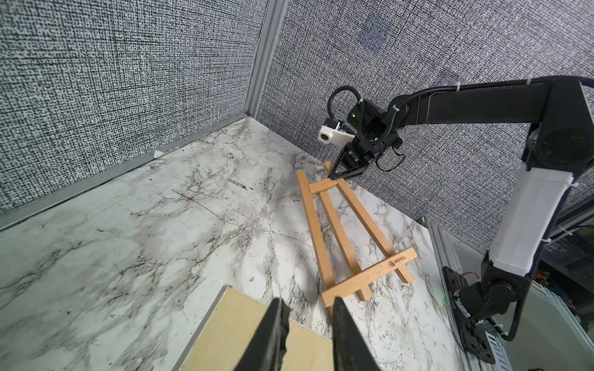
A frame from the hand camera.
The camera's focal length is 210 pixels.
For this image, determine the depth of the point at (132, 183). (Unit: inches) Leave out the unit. 13.6
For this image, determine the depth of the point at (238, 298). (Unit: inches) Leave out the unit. 11.6
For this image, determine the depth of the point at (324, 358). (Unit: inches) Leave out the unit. 2.4
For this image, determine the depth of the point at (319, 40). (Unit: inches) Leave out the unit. 22.7
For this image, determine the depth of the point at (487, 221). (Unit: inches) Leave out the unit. 26.5
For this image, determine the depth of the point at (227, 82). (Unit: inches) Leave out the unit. 21.8
